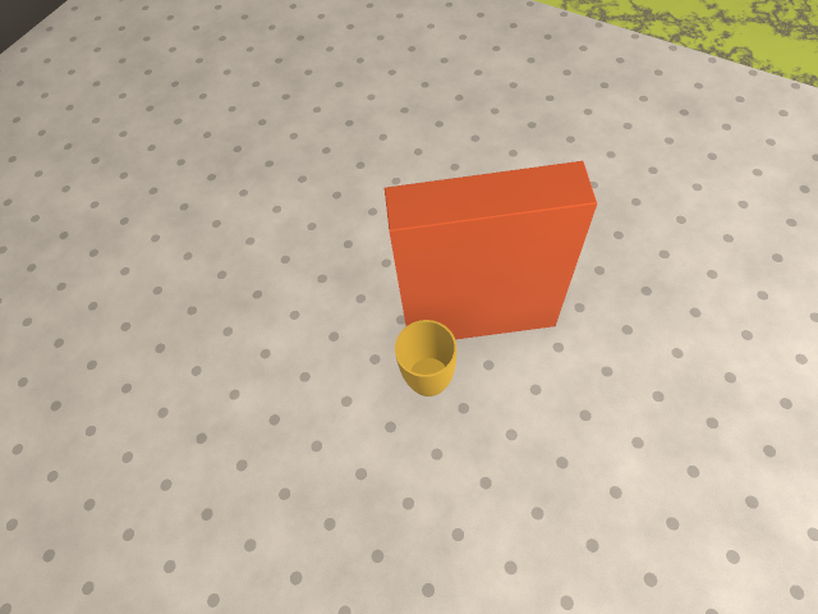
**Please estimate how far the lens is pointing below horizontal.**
~62 deg

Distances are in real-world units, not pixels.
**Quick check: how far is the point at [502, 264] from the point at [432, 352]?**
~12.5 centimeters

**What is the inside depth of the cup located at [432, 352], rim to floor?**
~6.2 centimeters

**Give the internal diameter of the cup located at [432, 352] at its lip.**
~4.5 centimeters

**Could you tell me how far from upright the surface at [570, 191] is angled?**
~90 deg

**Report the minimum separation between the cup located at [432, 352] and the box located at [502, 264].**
~0.8 centimeters

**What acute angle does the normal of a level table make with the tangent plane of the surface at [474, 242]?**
~0 deg

